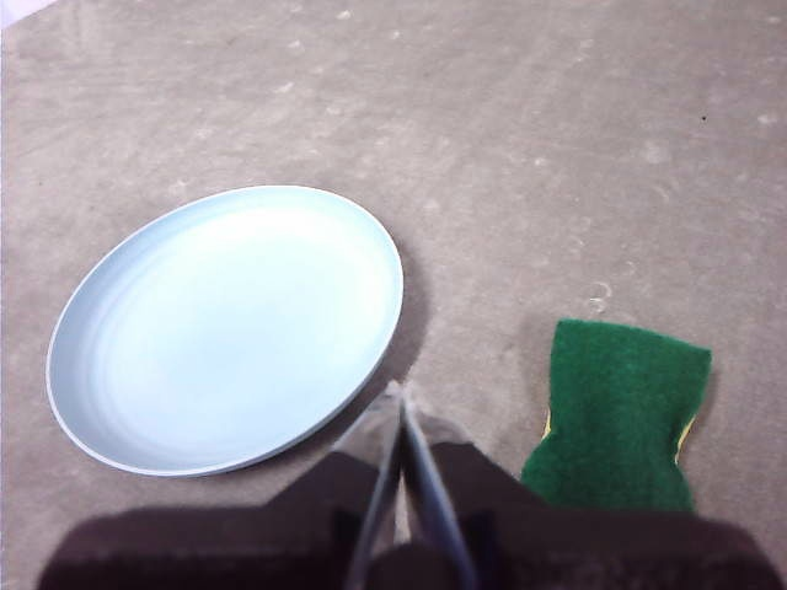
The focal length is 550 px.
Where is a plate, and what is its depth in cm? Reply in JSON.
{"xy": [230, 322], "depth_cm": 32.7}
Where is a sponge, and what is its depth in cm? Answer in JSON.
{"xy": [617, 417], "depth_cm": 23.2}
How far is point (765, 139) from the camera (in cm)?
37.4
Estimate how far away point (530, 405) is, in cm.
27.5
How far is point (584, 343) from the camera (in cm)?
25.2
